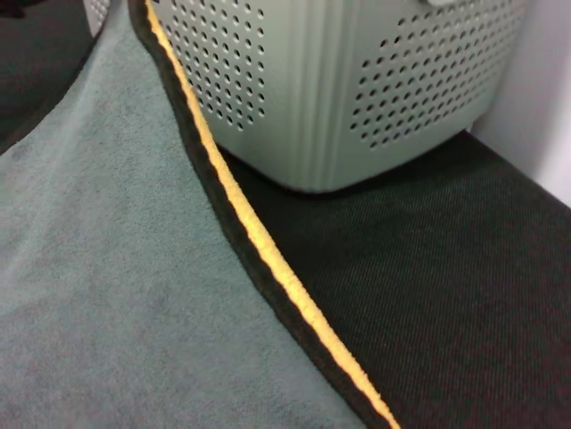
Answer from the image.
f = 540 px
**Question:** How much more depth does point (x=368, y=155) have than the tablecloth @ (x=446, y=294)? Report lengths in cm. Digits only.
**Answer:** 5.1

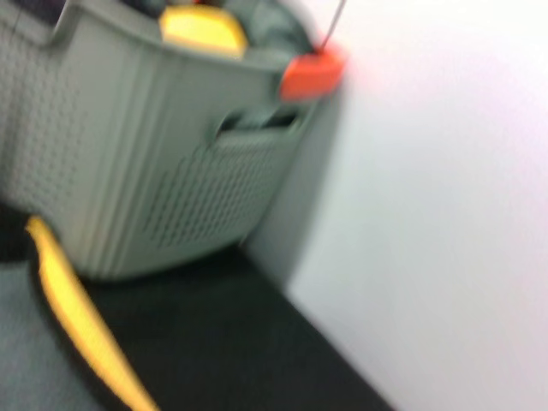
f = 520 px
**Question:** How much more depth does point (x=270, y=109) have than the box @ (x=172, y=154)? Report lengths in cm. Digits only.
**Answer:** 5.4

